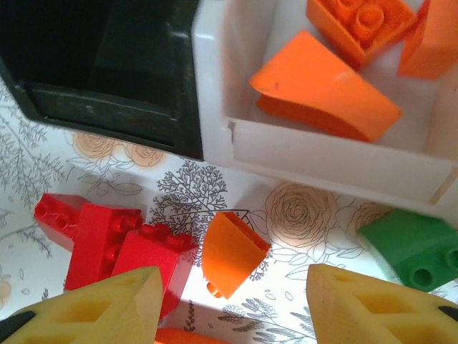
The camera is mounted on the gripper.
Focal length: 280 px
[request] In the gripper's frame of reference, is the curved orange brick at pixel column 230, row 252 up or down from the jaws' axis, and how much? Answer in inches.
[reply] down 0.8 inches
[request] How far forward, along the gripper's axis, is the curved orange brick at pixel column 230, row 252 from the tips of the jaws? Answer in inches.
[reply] 1.4 inches
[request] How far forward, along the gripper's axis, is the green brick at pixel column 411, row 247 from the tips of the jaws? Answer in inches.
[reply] 1.0 inches
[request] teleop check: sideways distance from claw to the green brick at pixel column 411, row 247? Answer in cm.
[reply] right 7.9 centimetres
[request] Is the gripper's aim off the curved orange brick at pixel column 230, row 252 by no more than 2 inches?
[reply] yes
